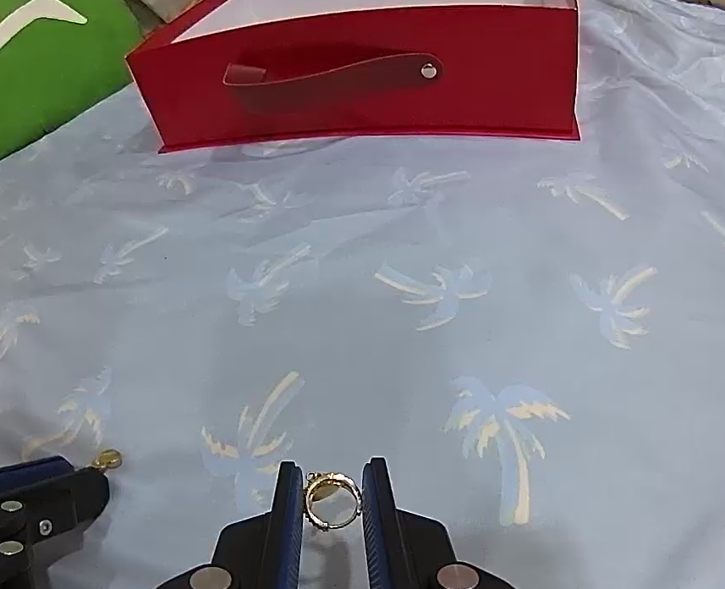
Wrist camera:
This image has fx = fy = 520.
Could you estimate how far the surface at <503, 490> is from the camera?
0.151 m

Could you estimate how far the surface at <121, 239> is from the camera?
0.305 m

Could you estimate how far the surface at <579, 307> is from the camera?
0.205 m

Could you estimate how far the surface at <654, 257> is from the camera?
0.222 m

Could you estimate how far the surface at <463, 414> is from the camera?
0.175 m

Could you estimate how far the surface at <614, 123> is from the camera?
0.329 m

